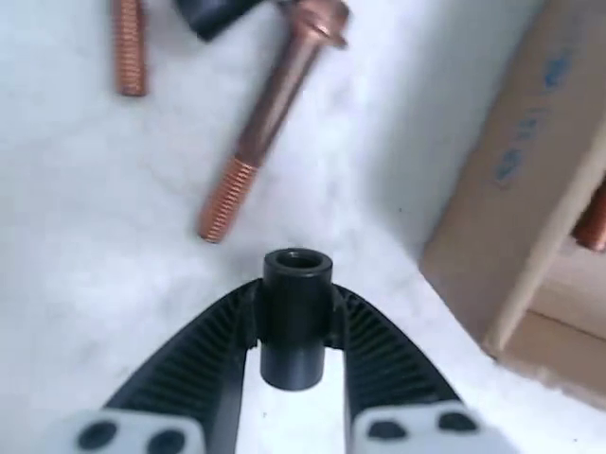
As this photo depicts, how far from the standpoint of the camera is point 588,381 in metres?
0.10

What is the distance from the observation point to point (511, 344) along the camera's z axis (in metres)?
0.10

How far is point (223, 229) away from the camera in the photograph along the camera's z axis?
13.3 centimetres

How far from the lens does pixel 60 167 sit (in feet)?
0.43

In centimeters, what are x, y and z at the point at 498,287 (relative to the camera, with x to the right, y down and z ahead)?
(4.1, 1.3, 9.4)

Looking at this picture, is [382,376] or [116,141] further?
[116,141]

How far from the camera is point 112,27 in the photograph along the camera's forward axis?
4.86 inches

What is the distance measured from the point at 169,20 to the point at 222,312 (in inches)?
3.28

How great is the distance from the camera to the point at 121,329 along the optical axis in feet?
0.48

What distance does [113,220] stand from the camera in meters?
0.14

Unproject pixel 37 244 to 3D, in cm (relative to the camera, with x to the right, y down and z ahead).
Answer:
(-8.8, 0.6, 13.8)

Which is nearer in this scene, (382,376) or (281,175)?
(382,376)

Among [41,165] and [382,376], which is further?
[41,165]

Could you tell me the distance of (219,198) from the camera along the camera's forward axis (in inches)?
5.11

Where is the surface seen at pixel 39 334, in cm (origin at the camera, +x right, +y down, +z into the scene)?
(-9.3, 3.7, 14.6)

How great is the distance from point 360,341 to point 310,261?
1.27 inches

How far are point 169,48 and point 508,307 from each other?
112 mm

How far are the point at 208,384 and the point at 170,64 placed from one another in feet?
0.29

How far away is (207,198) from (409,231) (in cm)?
6.5

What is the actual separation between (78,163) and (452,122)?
11.5 cm

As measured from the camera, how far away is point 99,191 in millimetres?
135
